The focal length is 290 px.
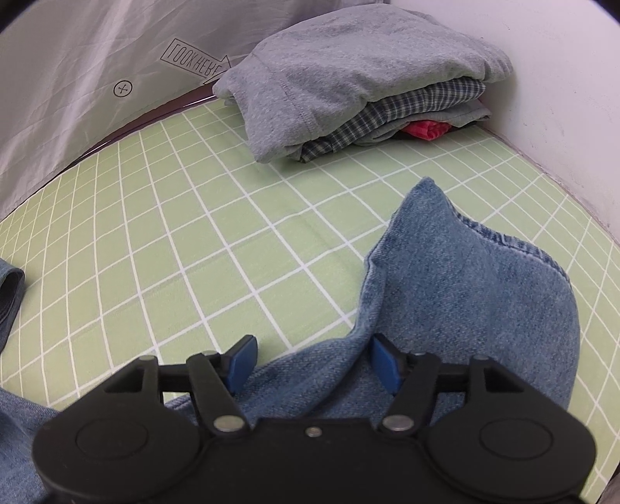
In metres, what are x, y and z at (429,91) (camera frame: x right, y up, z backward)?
(0.118, 0.184, -0.244)

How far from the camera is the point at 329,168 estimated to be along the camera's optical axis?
0.27 meters

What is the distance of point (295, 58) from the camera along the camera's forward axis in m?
0.22

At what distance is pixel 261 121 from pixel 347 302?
0.17 m

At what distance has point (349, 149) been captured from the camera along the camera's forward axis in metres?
0.29

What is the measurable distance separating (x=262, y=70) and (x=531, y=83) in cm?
34.6

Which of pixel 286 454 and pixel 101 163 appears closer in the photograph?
pixel 286 454

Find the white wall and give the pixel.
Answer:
[561,97]

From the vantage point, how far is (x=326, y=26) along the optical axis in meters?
0.26

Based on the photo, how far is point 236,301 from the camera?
18.1cm

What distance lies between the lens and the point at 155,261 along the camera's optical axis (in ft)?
0.66

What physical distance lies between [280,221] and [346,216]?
0.05 metres

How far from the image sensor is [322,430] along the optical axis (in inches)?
2.11

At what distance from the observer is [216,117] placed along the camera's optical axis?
35.4cm

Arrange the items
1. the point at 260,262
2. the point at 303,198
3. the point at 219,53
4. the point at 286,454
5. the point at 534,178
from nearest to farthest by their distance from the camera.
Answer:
the point at 286,454 < the point at 260,262 < the point at 303,198 < the point at 534,178 < the point at 219,53

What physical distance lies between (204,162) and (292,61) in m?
0.14

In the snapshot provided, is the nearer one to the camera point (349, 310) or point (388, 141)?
point (349, 310)

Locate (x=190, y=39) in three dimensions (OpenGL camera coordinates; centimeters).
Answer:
(-18.5, 33.4, -29.3)
